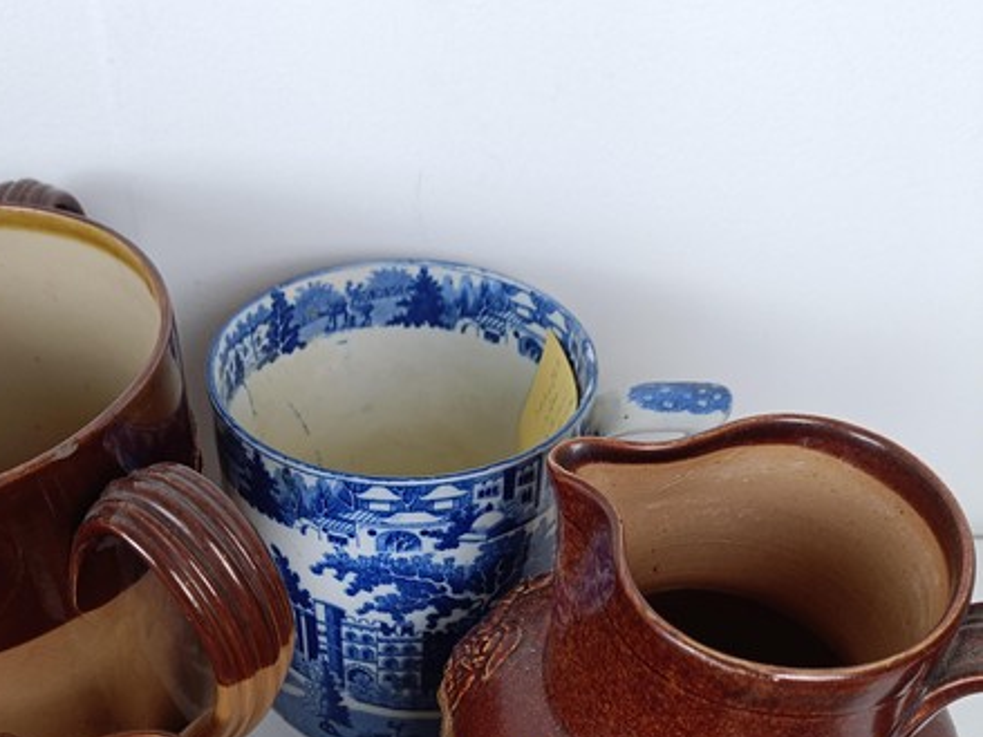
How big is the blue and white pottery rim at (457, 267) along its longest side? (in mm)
112
